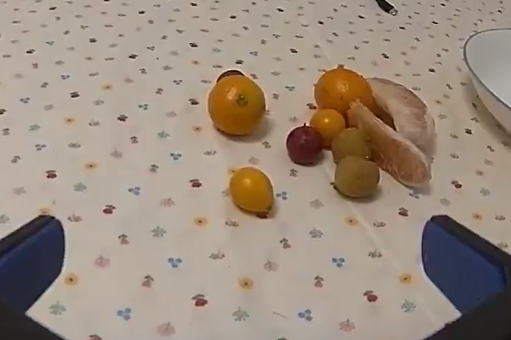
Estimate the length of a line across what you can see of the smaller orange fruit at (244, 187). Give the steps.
Actual size ≈ 2.6 cm
Endpoints: (229, 184), (273, 195)
Size in pixels = √((273 - 229)² + (195 - 184)²) = 45 px
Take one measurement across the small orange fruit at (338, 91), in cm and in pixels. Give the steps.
Actual size ≈ 4.1 cm
Endpoints: (314, 97), (369, 84)
Size in pixels = √((369 - 314)² + (97 - 84)²) = 57 px
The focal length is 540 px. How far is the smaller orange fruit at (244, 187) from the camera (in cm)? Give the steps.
Depth = focal length · actual size / size in pixels = 540 · 2.6 / 45 = 31.2 cm
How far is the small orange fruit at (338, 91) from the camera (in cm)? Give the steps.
Depth = focal length · actual size / size in pixels = 540 · 4.1 / 57 = 38.8 cm
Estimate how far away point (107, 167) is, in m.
0.327
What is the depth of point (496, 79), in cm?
46.6
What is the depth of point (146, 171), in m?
0.330
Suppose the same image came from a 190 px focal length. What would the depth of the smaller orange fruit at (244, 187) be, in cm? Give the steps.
Depth = focal length · actual size / size in pixels = 190 · 2.6 / 45 = 11.0 cm
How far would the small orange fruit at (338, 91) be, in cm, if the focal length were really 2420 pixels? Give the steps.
Depth = focal length · actual size / size in pixels = 2420 · 4.1 / 57 = 174.1 cm
